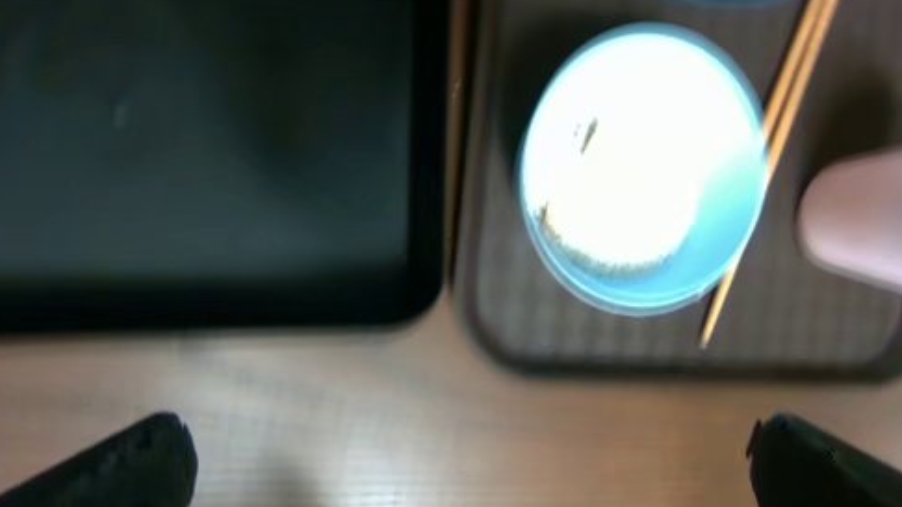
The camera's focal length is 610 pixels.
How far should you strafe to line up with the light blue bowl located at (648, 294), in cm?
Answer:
right by 8.4 cm
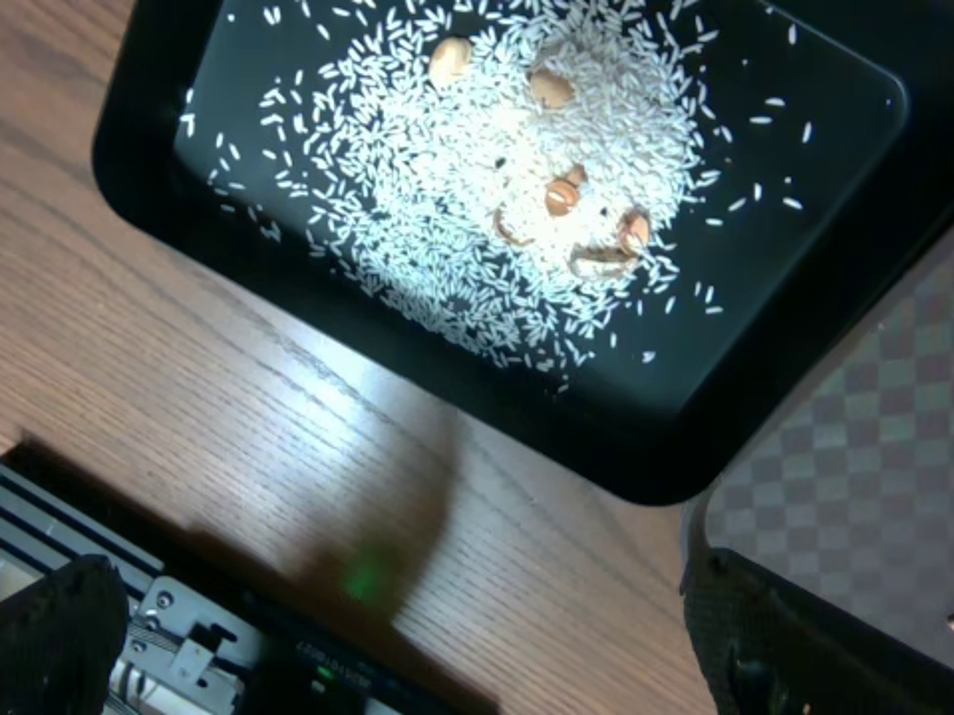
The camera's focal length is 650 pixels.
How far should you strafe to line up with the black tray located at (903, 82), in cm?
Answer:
right by 17.5 cm
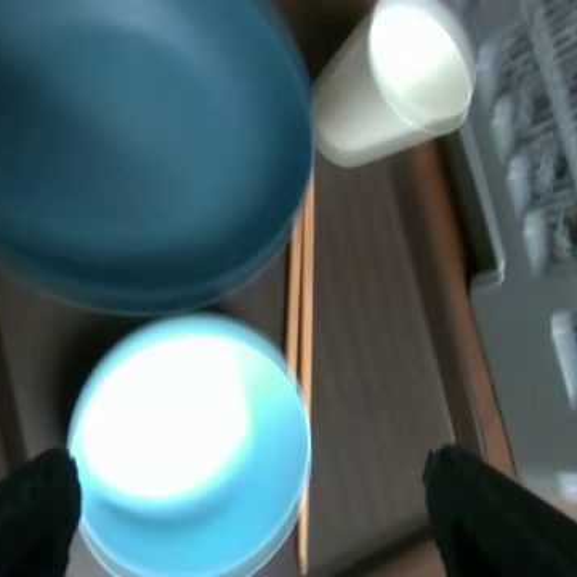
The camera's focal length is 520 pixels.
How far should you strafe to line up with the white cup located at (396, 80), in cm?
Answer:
right by 8.6 cm
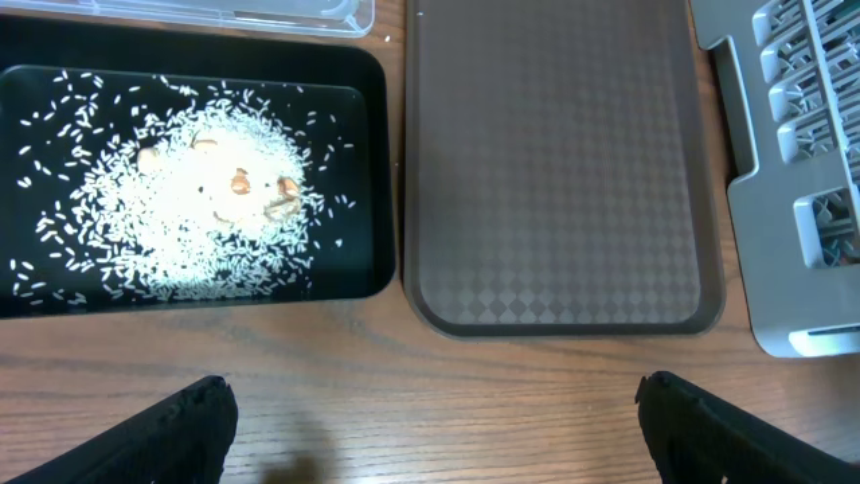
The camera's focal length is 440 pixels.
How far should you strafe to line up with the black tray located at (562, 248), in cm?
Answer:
right by 11.1 cm
